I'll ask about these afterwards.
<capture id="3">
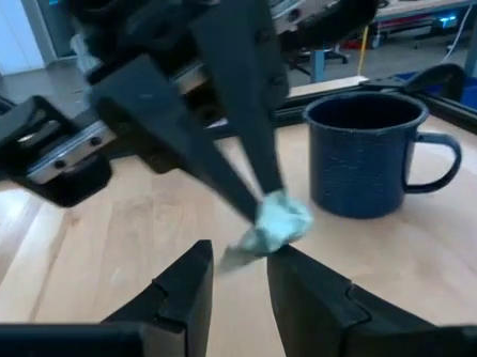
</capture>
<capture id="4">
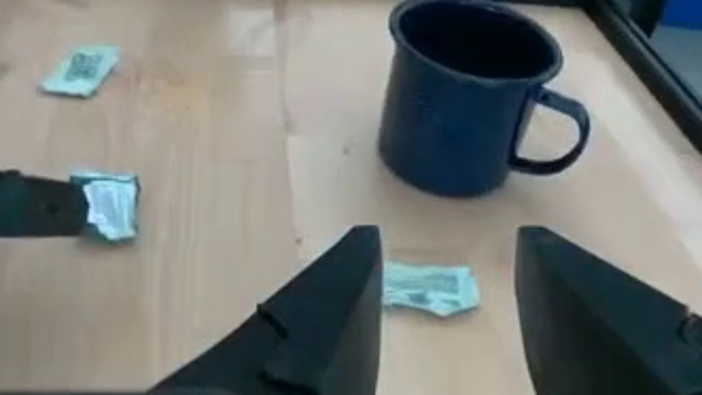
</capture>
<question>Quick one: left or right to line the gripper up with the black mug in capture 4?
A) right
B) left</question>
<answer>A</answer>
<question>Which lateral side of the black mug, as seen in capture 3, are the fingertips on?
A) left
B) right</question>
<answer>A</answer>
